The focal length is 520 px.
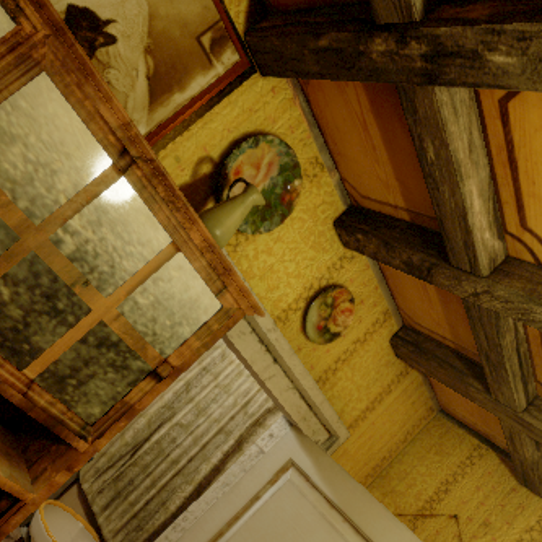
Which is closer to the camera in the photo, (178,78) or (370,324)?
(178,78)

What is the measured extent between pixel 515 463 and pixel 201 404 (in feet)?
7.80

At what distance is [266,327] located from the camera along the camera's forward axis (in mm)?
2209

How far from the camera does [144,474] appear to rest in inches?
157

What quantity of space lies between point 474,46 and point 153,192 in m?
0.80

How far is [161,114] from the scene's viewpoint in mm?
1758

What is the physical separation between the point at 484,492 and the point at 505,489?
0.11m

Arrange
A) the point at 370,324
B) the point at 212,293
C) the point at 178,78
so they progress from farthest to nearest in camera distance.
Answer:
the point at 370,324
the point at 178,78
the point at 212,293

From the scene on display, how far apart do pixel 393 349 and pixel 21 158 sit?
2.21 meters

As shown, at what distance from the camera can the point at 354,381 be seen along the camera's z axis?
277cm

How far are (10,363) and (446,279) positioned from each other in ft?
4.73

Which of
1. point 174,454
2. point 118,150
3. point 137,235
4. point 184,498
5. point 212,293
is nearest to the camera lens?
point 118,150

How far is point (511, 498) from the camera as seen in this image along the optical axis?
278 cm

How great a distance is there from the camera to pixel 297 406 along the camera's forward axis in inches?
99.8

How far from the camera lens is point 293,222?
221cm

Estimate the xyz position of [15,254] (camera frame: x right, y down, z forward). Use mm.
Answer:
(-594, -34, 1205)

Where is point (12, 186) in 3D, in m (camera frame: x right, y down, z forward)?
(-0.57, -0.18, 1.16)

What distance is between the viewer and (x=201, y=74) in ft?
5.88

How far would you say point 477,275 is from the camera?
68.8 inches

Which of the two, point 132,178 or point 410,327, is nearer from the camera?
point 132,178

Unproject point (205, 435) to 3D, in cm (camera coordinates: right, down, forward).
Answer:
(-51, 130, 398)

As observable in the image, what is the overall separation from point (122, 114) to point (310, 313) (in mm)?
1394

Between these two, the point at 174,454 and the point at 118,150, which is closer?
the point at 118,150
